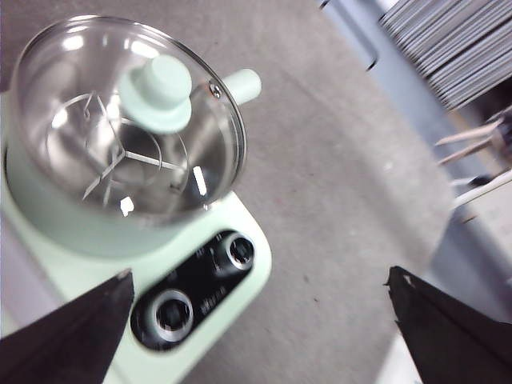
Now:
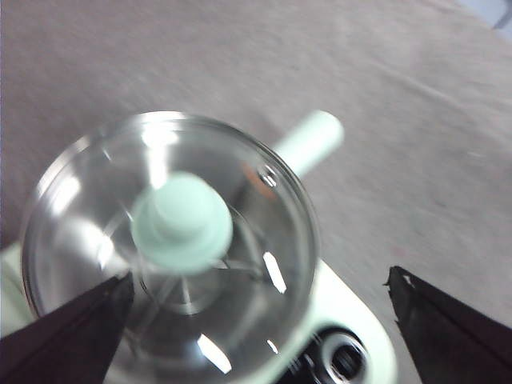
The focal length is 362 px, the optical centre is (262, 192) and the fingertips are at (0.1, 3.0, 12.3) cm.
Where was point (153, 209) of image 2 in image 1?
[150, 69]
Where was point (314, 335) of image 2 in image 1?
[215, 233]
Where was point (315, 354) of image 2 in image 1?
[216, 246]
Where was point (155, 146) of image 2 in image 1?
[139, 47]
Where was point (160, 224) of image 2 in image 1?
[152, 83]
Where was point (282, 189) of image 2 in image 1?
[223, 105]
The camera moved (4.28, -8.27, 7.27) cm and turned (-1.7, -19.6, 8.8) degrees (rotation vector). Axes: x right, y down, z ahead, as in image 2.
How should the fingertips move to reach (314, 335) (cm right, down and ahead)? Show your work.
Match in image 1: (215, 233)
Lens distortion: small
With the camera's turn undone = (215, 233) rotated by (1.7, 19.6, -8.8) degrees = (346, 220)
Shift in y = 220 - 335 = -115 px
Pixels from centre = 220 - 192 = 28 px
Depth = (focal length × move down - pixels from centre × move ahead) / shift = (362 × (-8.27) - 28 × 7.27) / (-115) = (-2993.74 - 203.56) / (-115) = -3197.3 / (-115) = 27.8 cm
Right of the camera = (x - centre x) × depth / focal length = (314 - 262) × 27.8 / 362 = 4.0 cm
Down from the camera = (y - centre y) × depth / focal length = (335 - 192) × 27.8 / 362 = 11.0 cm
From the fingertips = (right, down, depth) - fingertips = (4.0, 11.0, 27.8) - (0.1, 3.0, 12.3) = (3.9, 8.0, 15.5) cm
Would the fingertips close on that exact spot? no
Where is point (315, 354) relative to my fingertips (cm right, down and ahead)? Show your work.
Match in image 1: (216, 246)
Lens distortion: small
With the camera's turn undone = (216, 246) rotated by (1.7, 19.6, -8.8) degrees = (349, 233)
Shift in y = 233 - 354 = -121 px
Pixels from centre = 233 - 192 = 41 px
Depth = (focal length × move down - pixels from centre × move ahead) / shift = (362 × (-8.27) - 41 × 7.27) / (-121) = (-2993.74 - 298.07) / (-121) = -3291.81 / (-121) = 27.2 cm
Right of the camera = (x - centre x) × depth / focal length = (315 - 262) × 27.2 / 362 = 4.0 cm
Down from the camera = (y - centre y) × depth / focal length = (354 - 192) × 27.2 / 362 = 12.2 cm
From the fingertips = (right, down, depth) - fingertips = (4.0, 12.2, 27.2) - (0.1, 3.0, 12.3) = (3.9, 9.2, 14.9) cm
Would the fingertips close on that exact spot? no
